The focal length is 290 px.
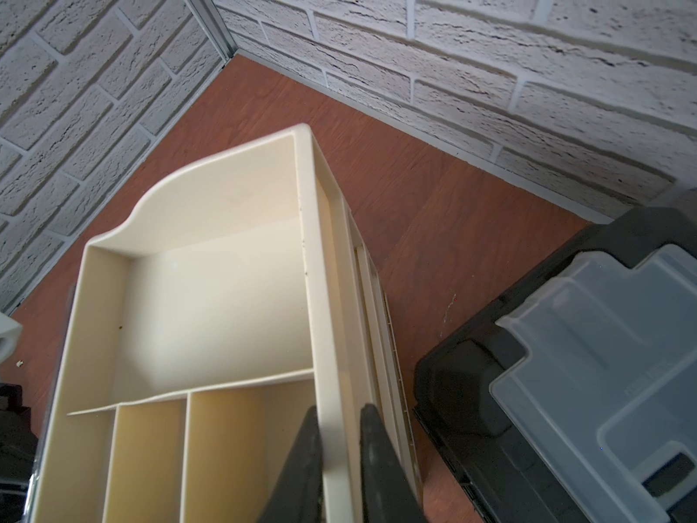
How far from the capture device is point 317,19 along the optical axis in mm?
416

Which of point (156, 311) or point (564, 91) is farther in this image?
point (564, 91)

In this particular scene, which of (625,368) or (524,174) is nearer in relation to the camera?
(625,368)

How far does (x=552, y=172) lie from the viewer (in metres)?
0.333

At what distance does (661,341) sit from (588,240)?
0.205 ft

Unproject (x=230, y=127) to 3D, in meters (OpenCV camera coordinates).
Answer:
(-0.221, -0.232, 0.543)

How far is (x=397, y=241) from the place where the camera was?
39.9cm

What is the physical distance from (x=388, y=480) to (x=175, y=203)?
0.149m

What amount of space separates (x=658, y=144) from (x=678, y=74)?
0.196 ft

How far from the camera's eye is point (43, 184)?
0.527 meters

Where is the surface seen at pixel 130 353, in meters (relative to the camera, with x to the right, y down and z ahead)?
(-0.126, 0.049, 0.169)

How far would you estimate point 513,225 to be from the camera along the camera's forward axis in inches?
14.53

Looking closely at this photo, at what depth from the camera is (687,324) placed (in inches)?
5.97

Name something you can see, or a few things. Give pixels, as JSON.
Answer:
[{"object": "clear lid", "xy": [620, 385]}]

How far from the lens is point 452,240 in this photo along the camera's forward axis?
38.1cm

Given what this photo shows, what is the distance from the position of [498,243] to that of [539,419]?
0.798 feet

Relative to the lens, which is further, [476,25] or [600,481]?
[476,25]

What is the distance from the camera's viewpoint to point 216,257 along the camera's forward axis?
0.572ft
